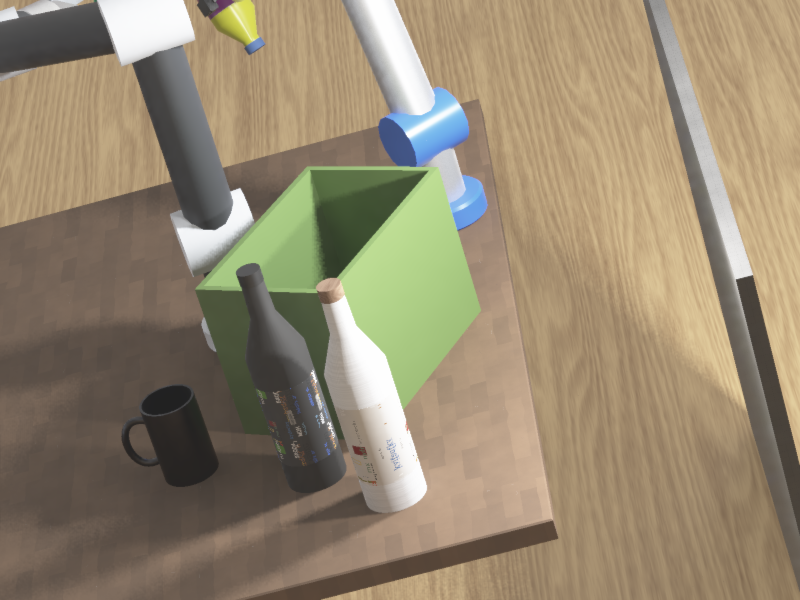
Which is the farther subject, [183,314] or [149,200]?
[149,200]

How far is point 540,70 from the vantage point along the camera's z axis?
20.584 feet

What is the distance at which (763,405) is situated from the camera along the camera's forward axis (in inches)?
145.93

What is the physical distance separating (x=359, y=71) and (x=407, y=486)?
2899mm

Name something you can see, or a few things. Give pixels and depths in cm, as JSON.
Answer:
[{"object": "mug", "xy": [174, 436], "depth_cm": 384.7}]

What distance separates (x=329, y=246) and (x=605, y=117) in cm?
199.8

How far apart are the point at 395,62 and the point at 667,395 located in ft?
3.640

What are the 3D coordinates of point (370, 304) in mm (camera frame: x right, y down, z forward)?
(-37, 6, 3829)

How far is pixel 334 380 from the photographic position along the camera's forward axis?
142.78 inches

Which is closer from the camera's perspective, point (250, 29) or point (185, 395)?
point (185, 395)

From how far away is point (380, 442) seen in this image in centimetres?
365.7

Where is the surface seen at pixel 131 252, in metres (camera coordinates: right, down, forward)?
(-0.390, -0.069, 4.487)

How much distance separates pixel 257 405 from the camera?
3917 mm

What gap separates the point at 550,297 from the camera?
5470 mm

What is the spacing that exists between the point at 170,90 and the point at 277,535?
60.4cm

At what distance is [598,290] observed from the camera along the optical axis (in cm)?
544.5

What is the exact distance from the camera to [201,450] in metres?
3.871

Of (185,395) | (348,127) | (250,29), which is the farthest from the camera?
(348,127)
